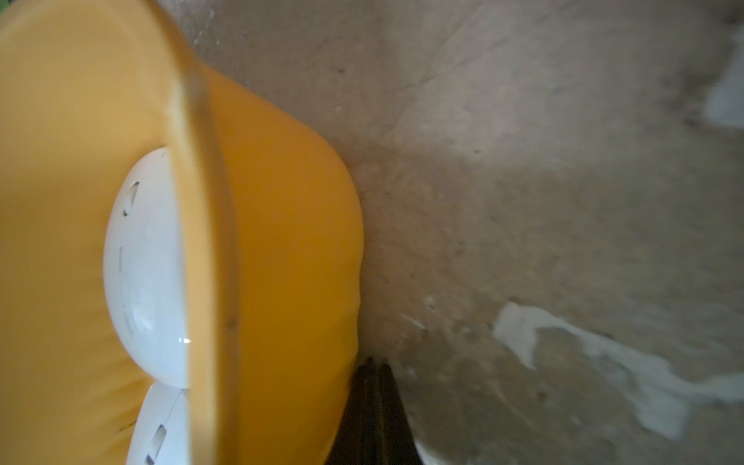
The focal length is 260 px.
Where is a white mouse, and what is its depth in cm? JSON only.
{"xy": [143, 247], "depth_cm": 10.2}
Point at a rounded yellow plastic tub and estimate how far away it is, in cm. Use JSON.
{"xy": [99, 102], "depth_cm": 9.6}
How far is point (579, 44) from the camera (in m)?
0.067
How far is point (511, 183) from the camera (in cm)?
7.6
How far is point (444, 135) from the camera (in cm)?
8.3
